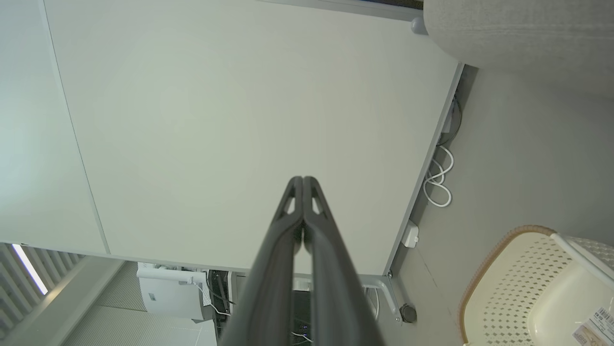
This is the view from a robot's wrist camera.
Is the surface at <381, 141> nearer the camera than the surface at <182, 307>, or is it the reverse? the surface at <381, 141>
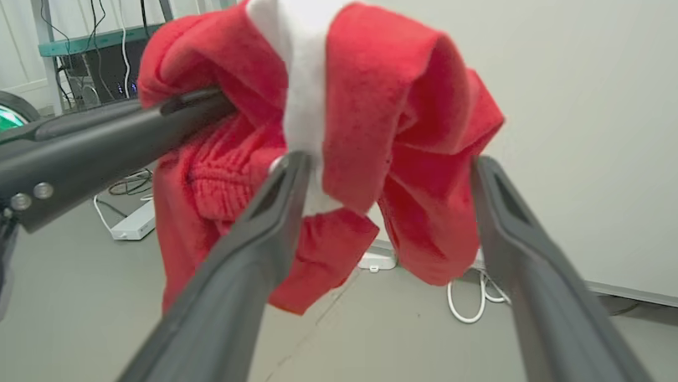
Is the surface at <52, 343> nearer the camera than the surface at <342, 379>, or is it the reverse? the surface at <342, 379>
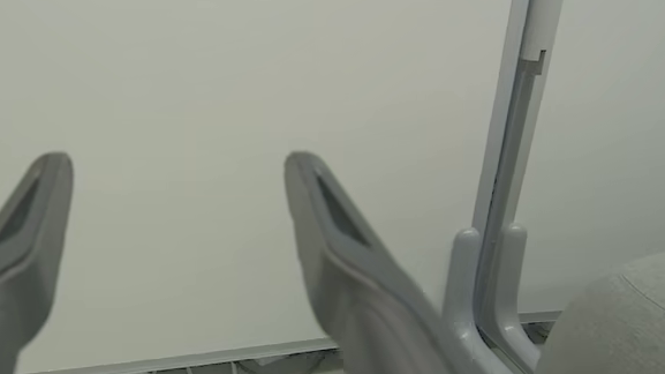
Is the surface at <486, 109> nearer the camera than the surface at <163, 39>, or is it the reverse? the surface at <163, 39>
